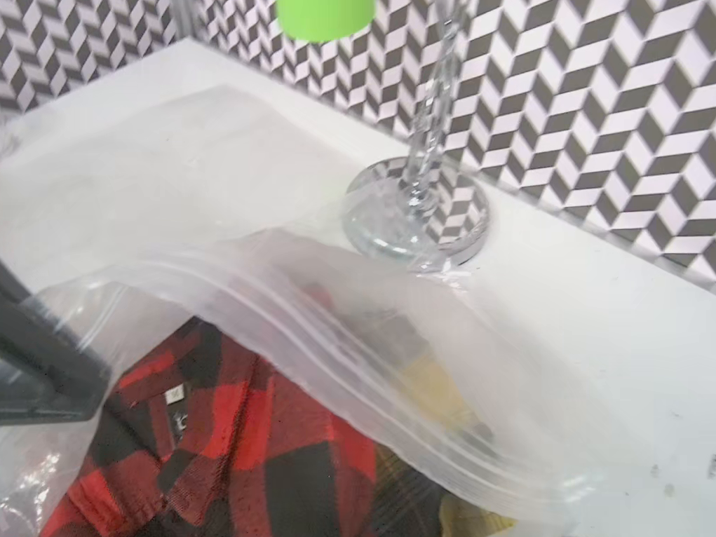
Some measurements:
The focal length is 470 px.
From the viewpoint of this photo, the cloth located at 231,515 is 202 mm away.
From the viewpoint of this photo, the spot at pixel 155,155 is 539 mm away.
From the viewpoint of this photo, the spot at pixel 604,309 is 465 mm away.
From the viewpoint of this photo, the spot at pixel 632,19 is 419 mm away.
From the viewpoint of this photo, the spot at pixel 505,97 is 508 mm away.
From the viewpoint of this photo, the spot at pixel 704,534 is 343 mm away.
